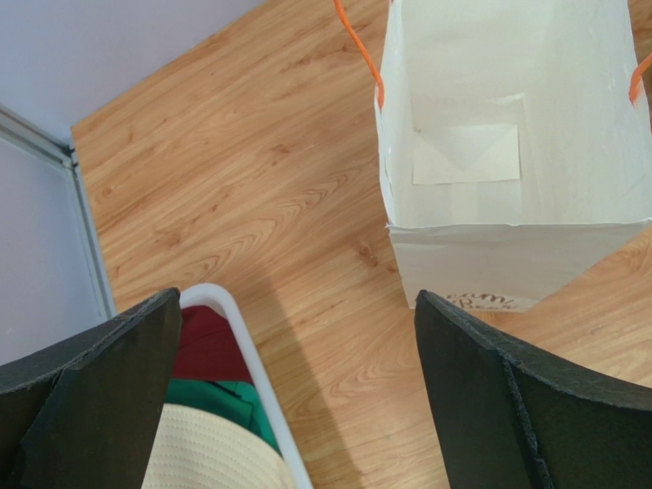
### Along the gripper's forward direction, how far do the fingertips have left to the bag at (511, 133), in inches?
12.7 in

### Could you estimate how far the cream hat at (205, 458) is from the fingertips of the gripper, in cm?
24.4 cm

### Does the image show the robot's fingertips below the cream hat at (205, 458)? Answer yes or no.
no

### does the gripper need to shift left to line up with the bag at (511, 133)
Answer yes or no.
no

